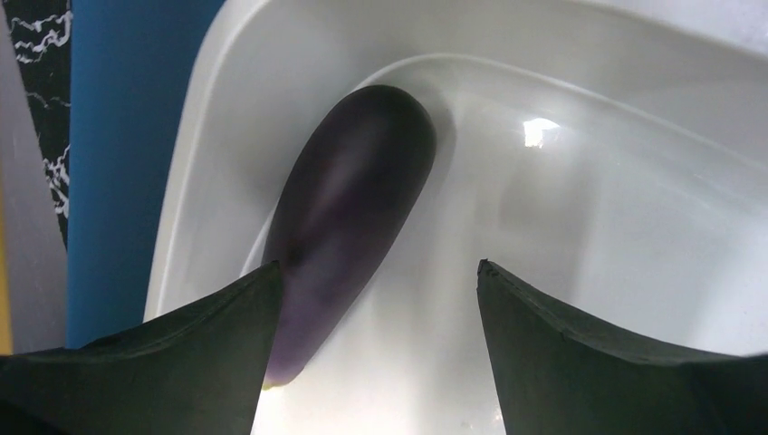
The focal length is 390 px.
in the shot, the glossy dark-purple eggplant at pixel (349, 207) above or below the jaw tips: above
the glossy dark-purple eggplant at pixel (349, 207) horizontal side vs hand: left
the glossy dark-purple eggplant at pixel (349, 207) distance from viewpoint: 14.7 cm
